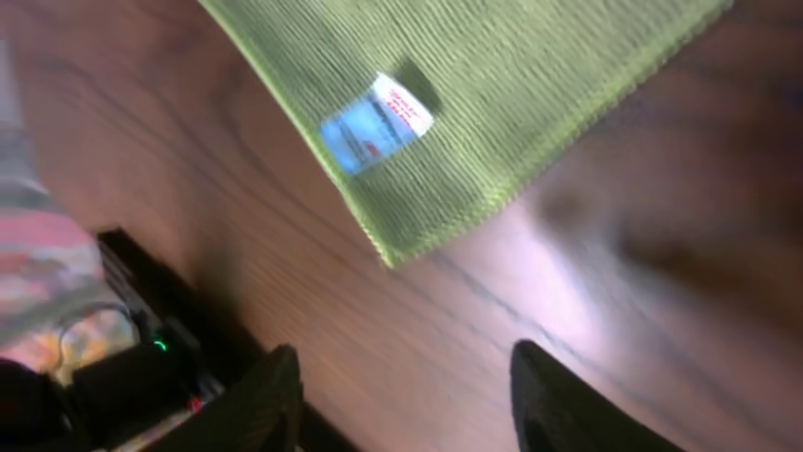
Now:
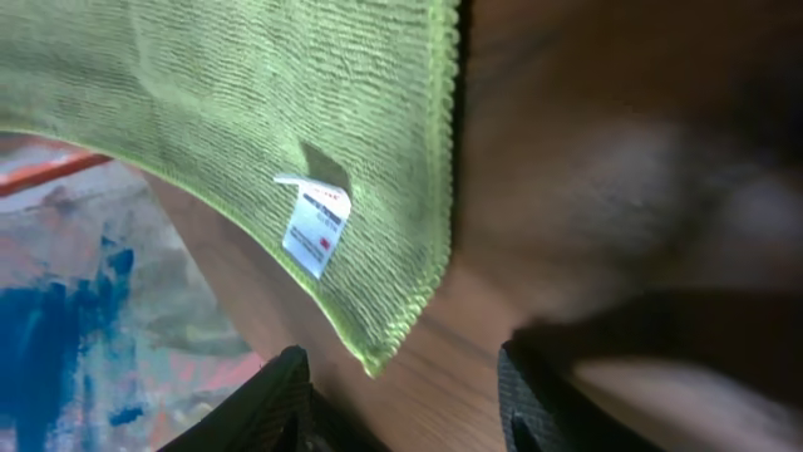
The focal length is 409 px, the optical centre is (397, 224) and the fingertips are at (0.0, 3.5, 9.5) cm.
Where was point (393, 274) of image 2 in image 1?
[438, 201]
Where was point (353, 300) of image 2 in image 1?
[385, 204]
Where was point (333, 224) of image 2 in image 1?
[391, 140]
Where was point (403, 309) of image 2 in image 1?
[440, 227]
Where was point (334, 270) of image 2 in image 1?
[373, 175]
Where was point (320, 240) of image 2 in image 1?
[369, 146]
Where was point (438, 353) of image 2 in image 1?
[416, 271]
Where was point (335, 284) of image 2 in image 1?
[370, 185]
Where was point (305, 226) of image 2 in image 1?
[358, 127]
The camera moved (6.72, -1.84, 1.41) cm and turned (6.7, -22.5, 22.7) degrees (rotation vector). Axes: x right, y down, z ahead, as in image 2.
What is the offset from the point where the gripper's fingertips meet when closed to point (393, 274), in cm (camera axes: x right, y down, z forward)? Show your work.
In image 1: (438, 201)
Lens distortion: small
Corrected for the turn = (438, 201) rotated by (-6.7, 22.5, -22.7) degrees = (607, 198)
Shift in x = 607 - 393 = 214 px
Pixels from centre = 607 - 397 = 210 px
Depth = (focal length × move right - pixels from centre × move ahead) / shift = (409 × 6.72 - 210 × 1.41) / 214 = (2748.48 - 296.1) / 214 = 2452.38 / 214 = 11.5 cm
Right of the camera = (x - centre x) × depth / focal length = (393 - 397) × 11.5 / 409 = -0.1 cm
Down from the camera = (y - centre y) × depth / focal length = (274 - 224) × 11.5 / 409 = 1.4 cm
Offset = (right, down, depth) - fingertips = (-0.1, 1.4, 11.5) - (0.0, 3.5, 9.5) = (-0.1, -2.1, 2.0) cm
Between the fingers? no
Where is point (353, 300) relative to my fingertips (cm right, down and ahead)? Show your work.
In image 1: (385, 204)
Lens distortion: small
Corrected for the turn = (385, 204) rotated by (-6.7, 22.5, -22.7) degrees = (551, 225)
Shift in x = 551 - 353 = 198 px
Pixels from centre = 551 - 397 = 154 px
Depth = (focal length × move right - pixels from centre × move ahead) / shift = (409 × 6.72 - 154 × 1.41) / 198 = (2748.48 - 217.14) / 198 = 2531.34 / 198 = 12.8 cm
Right of the camera = (x - centre x) × depth / focal length = (353 - 397) × 12.8 / 409 = -1.4 cm
Down from the camera = (y - centre y) × depth / focal length = (300 - 224) × 12.8 / 409 = 2.4 cm
Offset = (right, down, depth) - fingertips = (-1.4, 2.4, 12.8) - (0.0, 3.5, 9.5) = (-1.4, -1.1, 3.3) cm
Between the fingers? no
